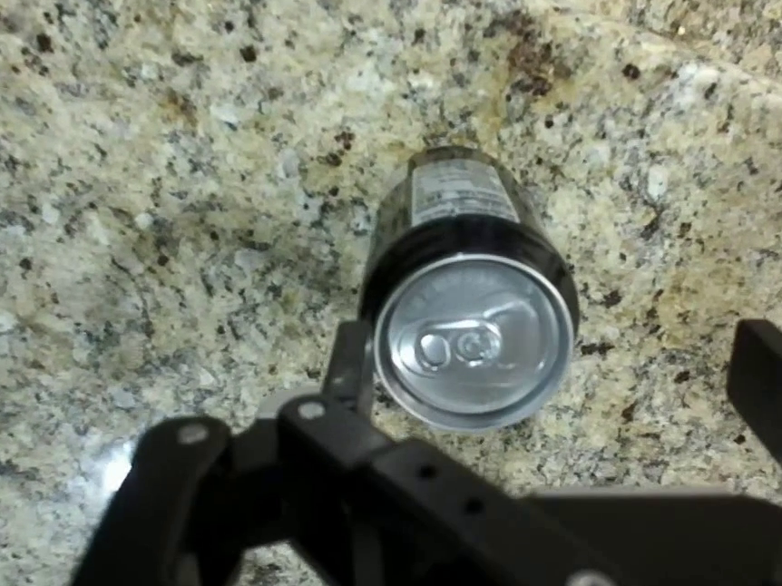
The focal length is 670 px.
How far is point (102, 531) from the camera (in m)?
0.086
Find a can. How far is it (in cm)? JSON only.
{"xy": [470, 314], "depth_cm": 18.6}
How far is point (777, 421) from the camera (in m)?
0.140
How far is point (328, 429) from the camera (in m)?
0.110
